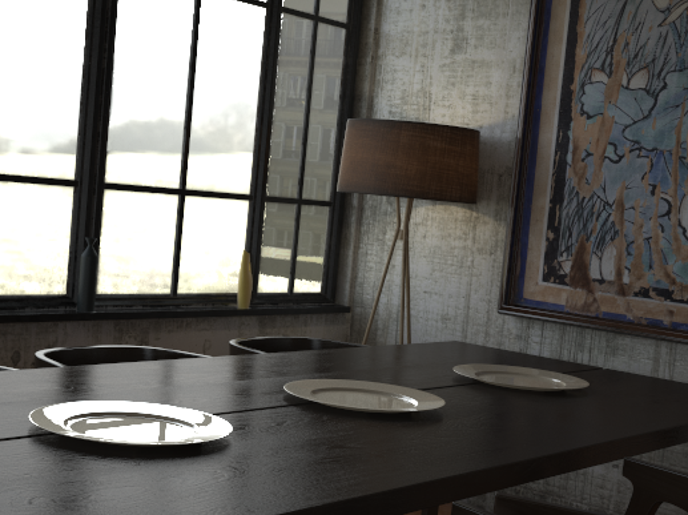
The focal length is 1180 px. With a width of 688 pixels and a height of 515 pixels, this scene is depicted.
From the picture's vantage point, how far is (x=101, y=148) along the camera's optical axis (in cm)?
559

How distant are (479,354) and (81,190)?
2010 mm

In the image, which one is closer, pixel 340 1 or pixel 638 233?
pixel 638 233

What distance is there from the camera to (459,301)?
6.61 meters

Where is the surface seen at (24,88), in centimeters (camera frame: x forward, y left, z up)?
(527, 143, 75)

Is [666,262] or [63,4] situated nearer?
[63,4]

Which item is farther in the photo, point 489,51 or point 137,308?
point 489,51

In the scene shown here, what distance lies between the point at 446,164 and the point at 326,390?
2336 millimetres

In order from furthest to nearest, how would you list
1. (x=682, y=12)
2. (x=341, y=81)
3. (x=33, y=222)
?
(x=341, y=81), (x=682, y=12), (x=33, y=222)

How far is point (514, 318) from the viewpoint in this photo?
6391 mm

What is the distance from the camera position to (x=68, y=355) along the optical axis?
4430 millimetres

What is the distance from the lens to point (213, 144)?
244 inches

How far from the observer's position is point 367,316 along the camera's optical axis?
276 inches

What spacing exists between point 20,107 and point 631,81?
2.95 meters

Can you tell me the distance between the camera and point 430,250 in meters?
6.74

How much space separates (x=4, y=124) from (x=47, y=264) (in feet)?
2.23

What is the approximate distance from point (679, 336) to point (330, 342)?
66.2 inches

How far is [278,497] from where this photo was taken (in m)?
2.55

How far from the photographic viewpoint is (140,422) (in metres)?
3.17

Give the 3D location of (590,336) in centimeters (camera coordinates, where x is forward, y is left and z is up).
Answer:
(611, -127, -41)

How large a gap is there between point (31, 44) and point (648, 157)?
2.99 metres

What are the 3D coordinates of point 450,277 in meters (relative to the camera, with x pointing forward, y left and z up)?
(6.66, -0.60, -0.11)

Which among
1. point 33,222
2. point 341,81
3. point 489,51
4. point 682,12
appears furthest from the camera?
point 341,81
